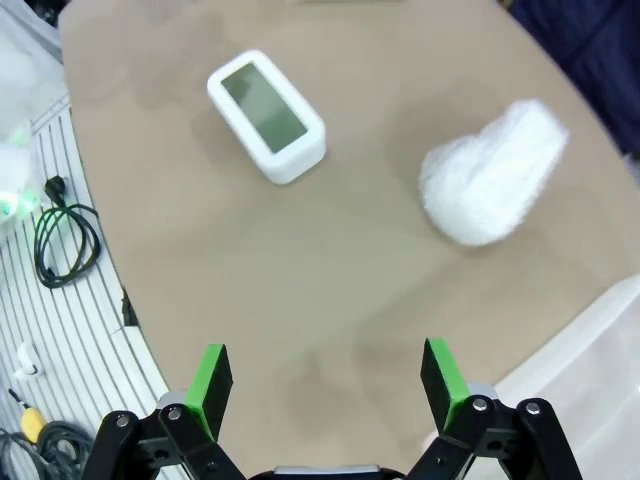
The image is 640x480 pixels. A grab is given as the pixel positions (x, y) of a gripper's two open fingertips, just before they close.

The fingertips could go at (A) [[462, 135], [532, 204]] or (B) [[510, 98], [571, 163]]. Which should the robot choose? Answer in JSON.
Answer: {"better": "A", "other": "off_balance"}

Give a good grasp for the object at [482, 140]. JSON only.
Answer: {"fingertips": [[461, 135], [535, 199]]}

